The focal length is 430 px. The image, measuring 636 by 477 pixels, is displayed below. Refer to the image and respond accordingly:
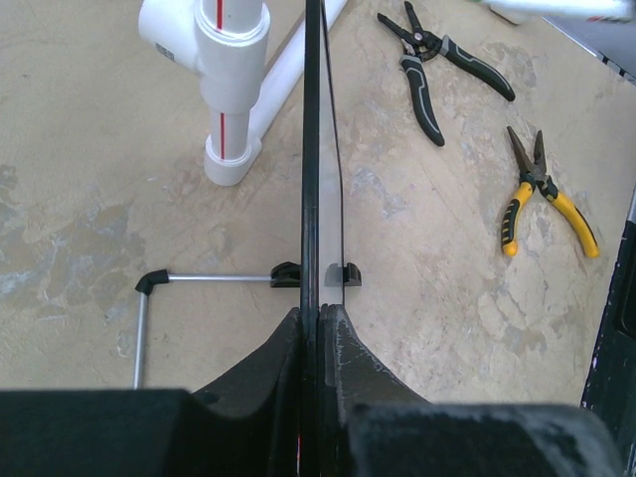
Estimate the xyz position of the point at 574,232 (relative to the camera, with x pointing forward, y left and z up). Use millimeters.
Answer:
(437, -274, 7)

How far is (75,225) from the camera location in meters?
0.329

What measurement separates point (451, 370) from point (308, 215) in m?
0.279

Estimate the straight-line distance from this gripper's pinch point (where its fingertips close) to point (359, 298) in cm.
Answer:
21.7

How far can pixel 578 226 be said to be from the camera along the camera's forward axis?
1.395 feet

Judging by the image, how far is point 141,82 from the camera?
0.374 m

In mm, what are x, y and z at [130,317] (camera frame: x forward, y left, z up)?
(318, 136, -58)

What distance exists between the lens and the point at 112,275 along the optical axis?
1.063 feet

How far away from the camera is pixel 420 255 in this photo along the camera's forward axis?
0.387m

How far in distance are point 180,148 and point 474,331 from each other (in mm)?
302

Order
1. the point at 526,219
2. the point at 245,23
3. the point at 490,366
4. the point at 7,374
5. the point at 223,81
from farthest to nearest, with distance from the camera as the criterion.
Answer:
the point at 526,219 → the point at 490,366 → the point at 7,374 → the point at 223,81 → the point at 245,23

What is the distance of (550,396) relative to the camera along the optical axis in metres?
0.375

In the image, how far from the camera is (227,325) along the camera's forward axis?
331mm

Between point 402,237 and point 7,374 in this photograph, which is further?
point 402,237

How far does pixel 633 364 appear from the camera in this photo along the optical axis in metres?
0.400

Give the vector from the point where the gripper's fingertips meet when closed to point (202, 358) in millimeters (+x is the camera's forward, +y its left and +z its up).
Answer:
(172, 86, -63)

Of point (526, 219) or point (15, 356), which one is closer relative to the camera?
point (15, 356)

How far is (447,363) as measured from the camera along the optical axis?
0.362m

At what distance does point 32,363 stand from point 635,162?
633mm

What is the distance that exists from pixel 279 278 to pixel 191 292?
0.223 ft

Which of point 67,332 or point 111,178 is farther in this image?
point 111,178

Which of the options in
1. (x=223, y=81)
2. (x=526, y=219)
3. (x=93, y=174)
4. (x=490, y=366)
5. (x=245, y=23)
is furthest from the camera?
(x=526, y=219)

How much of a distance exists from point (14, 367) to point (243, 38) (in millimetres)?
263

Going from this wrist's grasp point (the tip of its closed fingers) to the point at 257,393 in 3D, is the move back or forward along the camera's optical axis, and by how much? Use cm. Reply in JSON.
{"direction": "back", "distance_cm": 7.3}

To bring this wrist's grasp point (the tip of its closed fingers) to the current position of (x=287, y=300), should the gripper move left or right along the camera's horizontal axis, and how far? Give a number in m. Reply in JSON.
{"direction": "left", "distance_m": 0.025}

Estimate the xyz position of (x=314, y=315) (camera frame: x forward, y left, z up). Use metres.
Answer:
(0.128, 0.001, -0.023)

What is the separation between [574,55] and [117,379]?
612 millimetres
